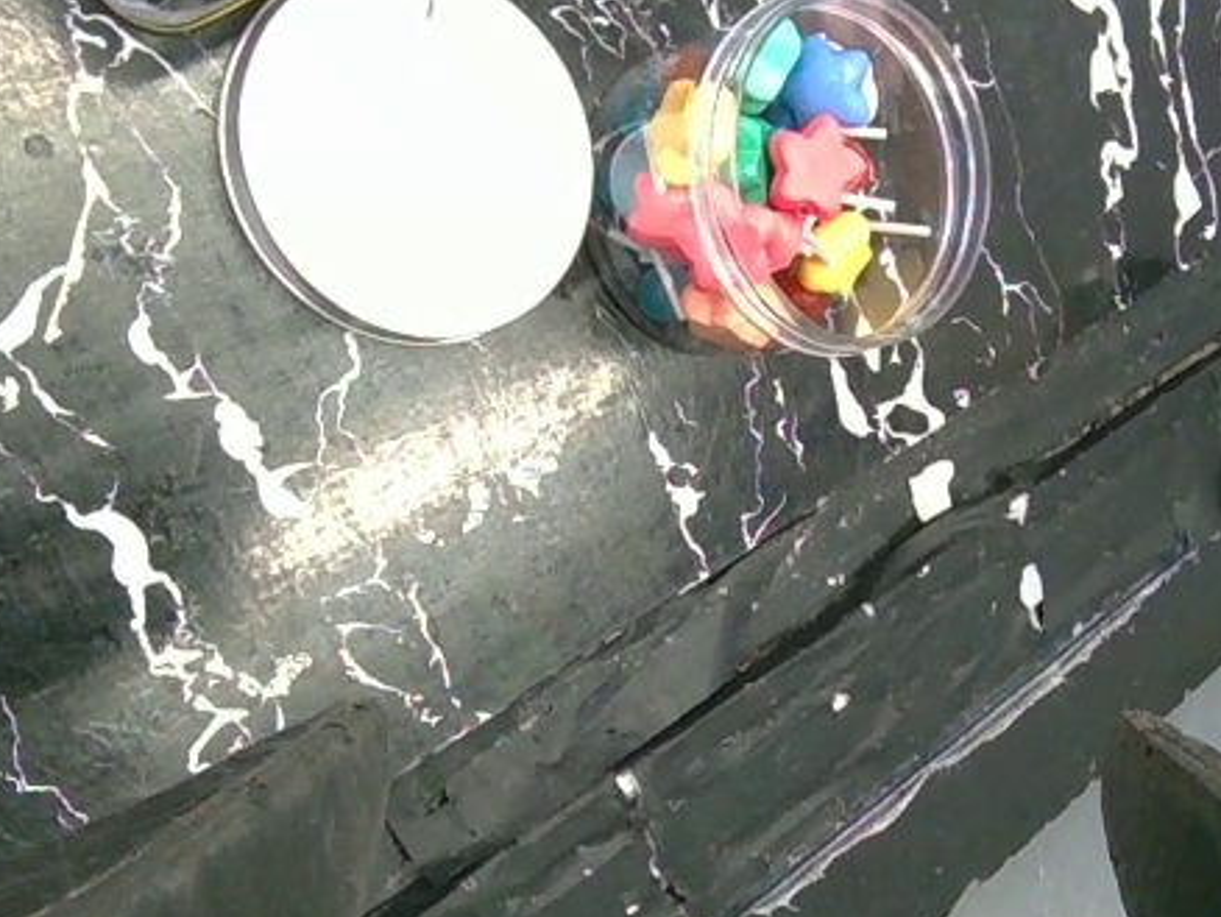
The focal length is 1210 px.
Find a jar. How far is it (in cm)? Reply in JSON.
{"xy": [793, 163], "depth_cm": 28.5}
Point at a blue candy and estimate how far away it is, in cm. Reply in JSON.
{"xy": [826, 87], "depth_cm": 28.9}
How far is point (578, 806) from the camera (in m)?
0.334
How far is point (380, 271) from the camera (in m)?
0.266
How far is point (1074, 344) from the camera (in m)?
0.424
